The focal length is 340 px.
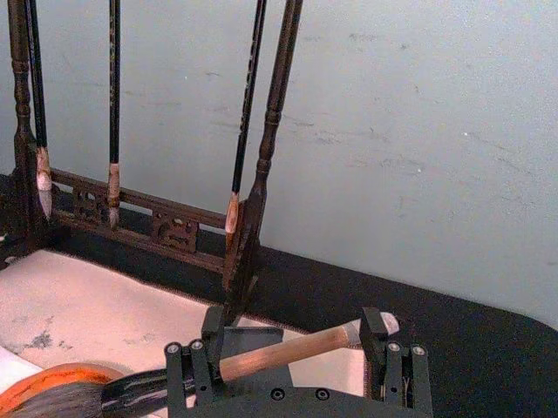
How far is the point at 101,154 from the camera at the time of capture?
523mm

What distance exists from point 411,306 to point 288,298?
0.15 meters

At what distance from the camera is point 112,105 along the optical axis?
294 mm

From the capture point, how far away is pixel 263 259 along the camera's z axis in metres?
0.46

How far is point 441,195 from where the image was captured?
41.9 centimetres

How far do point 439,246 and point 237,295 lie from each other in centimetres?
27.5

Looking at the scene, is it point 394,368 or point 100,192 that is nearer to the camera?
point 394,368

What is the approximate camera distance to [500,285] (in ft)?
1.44

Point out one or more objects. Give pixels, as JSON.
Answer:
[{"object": "brush", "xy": [280, 353]}]

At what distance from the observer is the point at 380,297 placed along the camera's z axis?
0.42 metres

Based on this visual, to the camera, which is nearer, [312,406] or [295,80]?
[312,406]

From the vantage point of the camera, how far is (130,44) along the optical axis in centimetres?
45.3

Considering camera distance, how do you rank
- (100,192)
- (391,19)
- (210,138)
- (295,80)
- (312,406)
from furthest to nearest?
(210,138) → (295,80) → (391,19) → (100,192) → (312,406)

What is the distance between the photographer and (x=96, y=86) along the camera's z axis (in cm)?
48.7

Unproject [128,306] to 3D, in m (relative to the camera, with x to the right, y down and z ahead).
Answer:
(-0.147, 0.096, 0.337)

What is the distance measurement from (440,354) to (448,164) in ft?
0.70

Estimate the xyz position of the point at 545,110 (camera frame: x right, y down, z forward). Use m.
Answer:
(0.286, -0.106, 0.363)

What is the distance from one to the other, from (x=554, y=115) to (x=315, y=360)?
1.170ft
